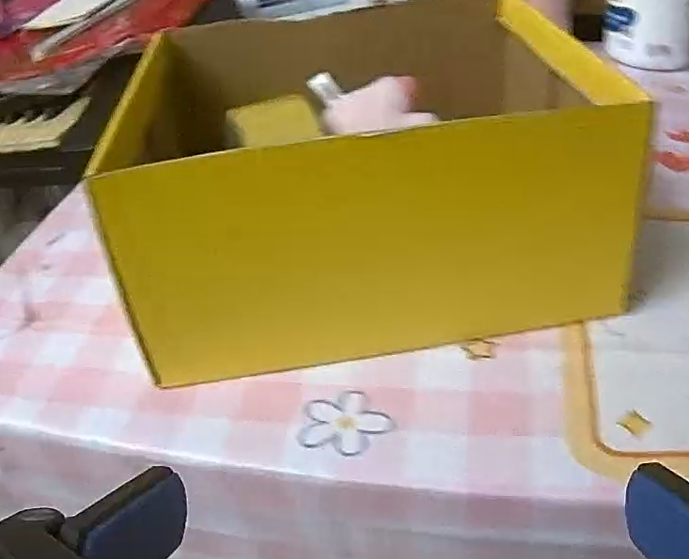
Q: Give the depth of the point at [610, 535] relative to the camera.
A: 25.8 cm
Q: Can you measure the point at [610, 535] to the point at [350, 300]?
A: 15.1 cm
Q: Which one is closer up, the point at [23, 35] or the point at [585, 209]?
A: the point at [585, 209]
Q: Tell me how far into the scene the point at [580, 345] sits, measured from the camera.
A: 32.3 cm
Q: What's the depth of the point at [305, 391] in this frame?
A: 31.9 cm
Q: Tell me how far into the scene the point at [350, 300] sits, measured from the camera.
A: 30.9 cm
Q: Q: distance between the point at [305, 391] and the point at [580, 345]?
A: 13.2 cm
